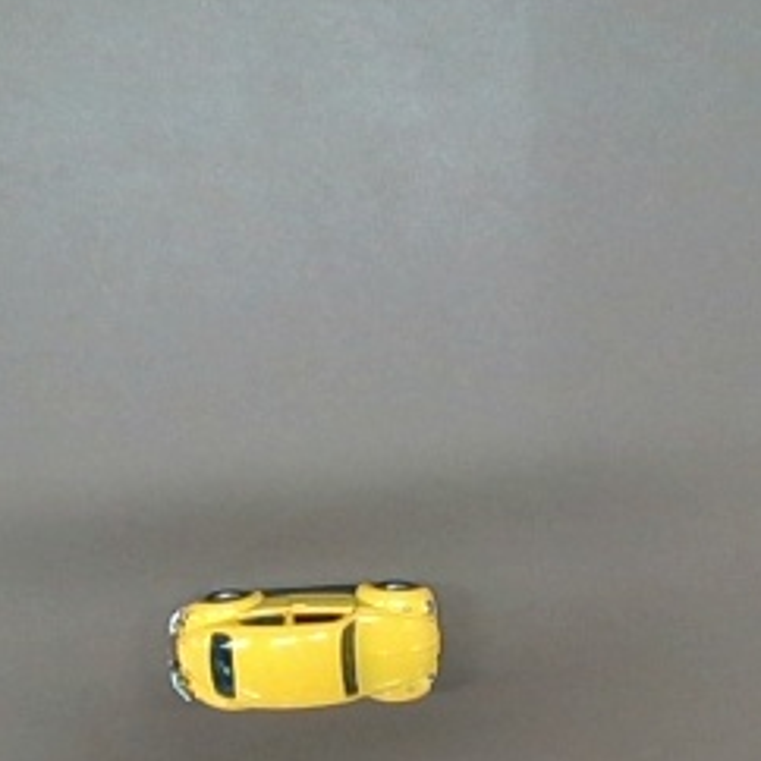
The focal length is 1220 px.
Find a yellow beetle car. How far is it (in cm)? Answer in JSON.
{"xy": [334, 643], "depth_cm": 47.3}
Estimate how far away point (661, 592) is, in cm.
50.9
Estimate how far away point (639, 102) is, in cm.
46.9
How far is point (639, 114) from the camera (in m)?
0.470
